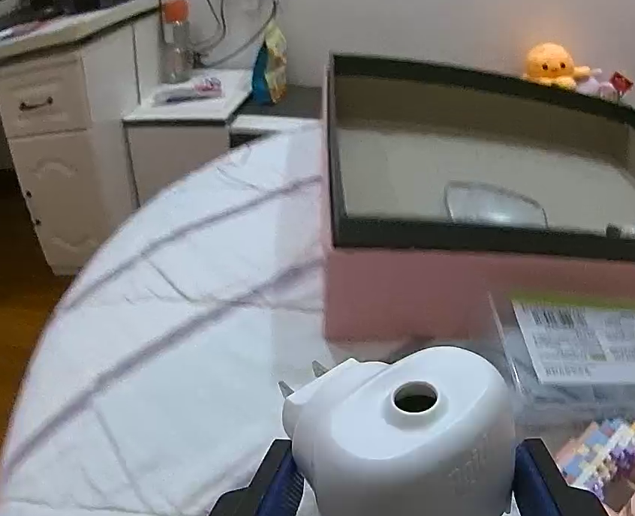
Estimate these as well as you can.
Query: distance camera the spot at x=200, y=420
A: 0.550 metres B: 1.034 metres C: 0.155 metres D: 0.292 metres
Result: C: 0.155 metres
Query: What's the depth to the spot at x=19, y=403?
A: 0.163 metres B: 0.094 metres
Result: A: 0.163 metres
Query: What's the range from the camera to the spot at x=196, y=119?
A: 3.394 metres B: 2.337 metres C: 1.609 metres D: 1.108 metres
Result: D: 1.108 metres
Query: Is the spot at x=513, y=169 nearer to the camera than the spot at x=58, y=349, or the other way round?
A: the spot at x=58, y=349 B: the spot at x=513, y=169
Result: A: the spot at x=58, y=349
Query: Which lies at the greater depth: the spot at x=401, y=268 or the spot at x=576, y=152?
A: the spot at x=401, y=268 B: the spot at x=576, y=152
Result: B: the spot at x=576, y=152
